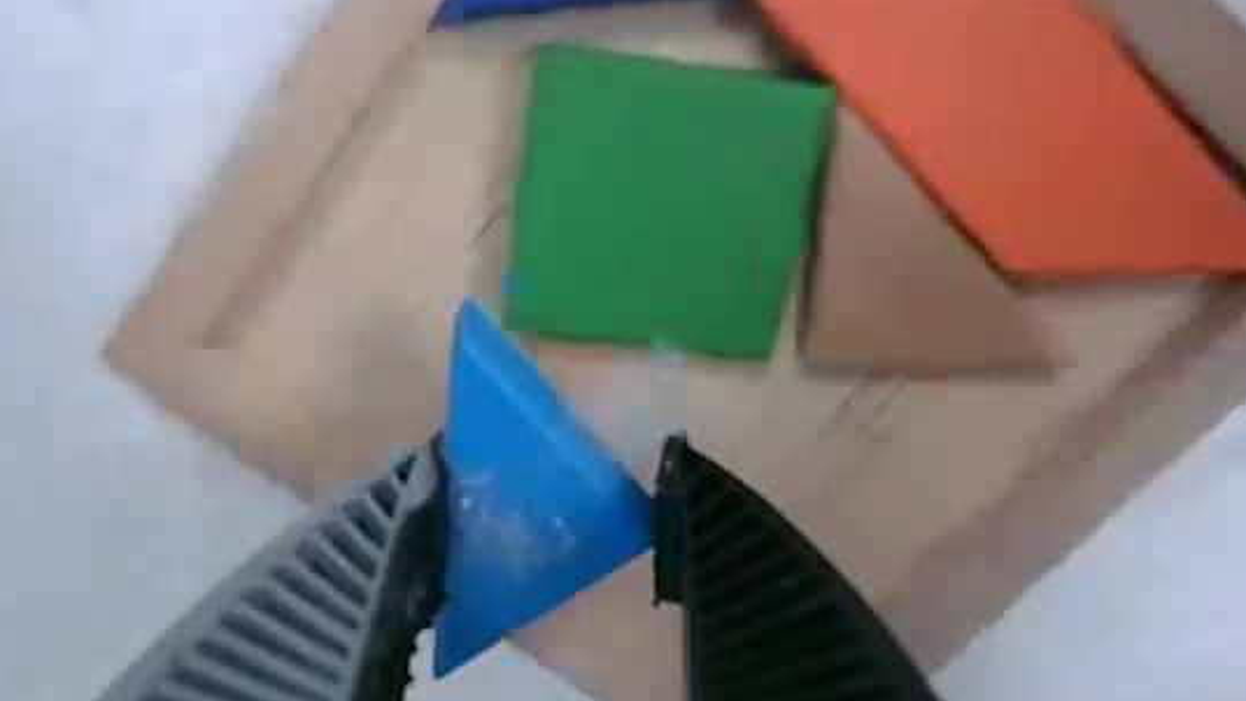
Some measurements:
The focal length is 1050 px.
i wonder if the green square is wider than 3 inches
Format: JSON Answer: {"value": false}
distance from camera to the square wooden tray, in inches? Format: JSON Answer: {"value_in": 5.7}
distance the tan triangle at <911, 294> and the small light-blue triangle at <522, 490>
I need it in inches. Format: JSON Answer: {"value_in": 2.3}
